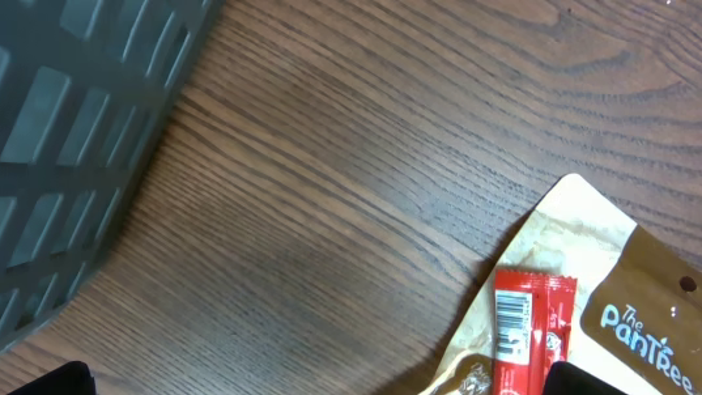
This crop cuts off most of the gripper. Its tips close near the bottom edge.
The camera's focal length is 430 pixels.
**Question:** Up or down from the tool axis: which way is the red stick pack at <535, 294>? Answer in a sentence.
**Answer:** Go down.

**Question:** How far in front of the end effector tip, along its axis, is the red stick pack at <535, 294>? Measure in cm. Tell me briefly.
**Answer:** About 9.1 centimetres.

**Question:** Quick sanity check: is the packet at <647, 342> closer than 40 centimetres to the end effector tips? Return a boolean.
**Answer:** true

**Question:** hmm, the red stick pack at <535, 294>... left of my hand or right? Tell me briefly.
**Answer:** Right!

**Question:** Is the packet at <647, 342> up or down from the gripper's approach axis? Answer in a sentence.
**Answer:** Shift down.

